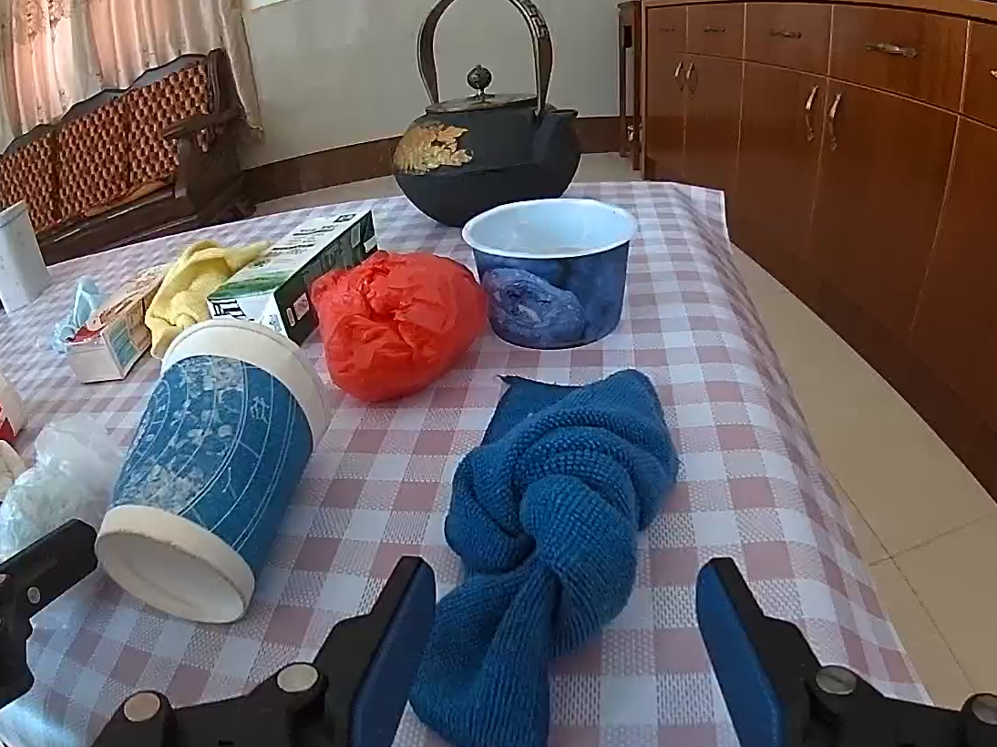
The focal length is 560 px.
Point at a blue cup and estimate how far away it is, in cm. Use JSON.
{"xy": [210, 468], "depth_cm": 13.4}
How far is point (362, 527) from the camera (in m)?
0.18
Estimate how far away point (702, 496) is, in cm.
18.4
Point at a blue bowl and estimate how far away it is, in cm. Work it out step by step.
Location: (551, 270)
Edges: (477, 273), (626, 273)
Size in pixels = 626 - 477 = 149 px
Actual size ~ 6.7 cm
Depth = focal length * actual size / size in pixels = 560 * 6.7 / 149 = 25.2 cm
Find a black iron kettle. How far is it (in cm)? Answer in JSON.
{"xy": [484, 151], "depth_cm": 34.5}
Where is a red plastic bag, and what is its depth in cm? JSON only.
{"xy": [396, 323], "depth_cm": 21.9}
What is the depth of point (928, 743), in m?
0.06
